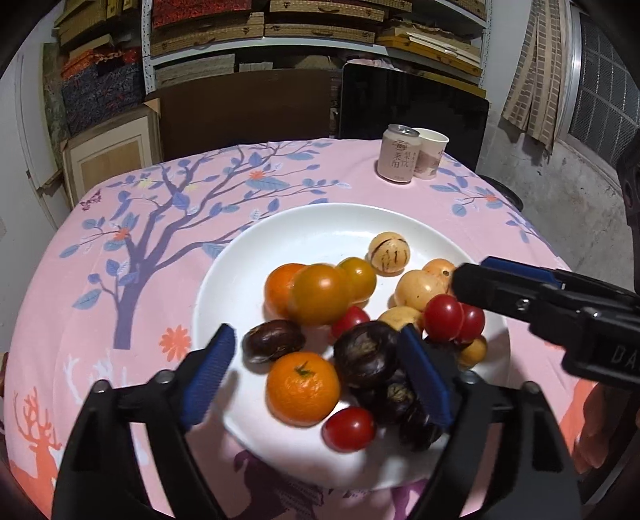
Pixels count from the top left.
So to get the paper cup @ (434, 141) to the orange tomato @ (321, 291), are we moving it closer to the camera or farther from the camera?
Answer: closer
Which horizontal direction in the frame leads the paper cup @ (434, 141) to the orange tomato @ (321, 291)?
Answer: left
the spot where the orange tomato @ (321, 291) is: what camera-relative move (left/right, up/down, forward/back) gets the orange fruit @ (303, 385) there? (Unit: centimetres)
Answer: 1.0 centimetres to the right, then 5.0 centimetres up, then 2.8 centimetres forward
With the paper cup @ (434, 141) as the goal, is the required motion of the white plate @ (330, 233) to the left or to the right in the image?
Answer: right
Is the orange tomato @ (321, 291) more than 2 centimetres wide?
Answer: yes
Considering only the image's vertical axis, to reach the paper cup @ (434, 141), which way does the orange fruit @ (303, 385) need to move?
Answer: up
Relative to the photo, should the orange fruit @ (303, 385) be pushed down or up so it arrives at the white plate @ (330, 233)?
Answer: up
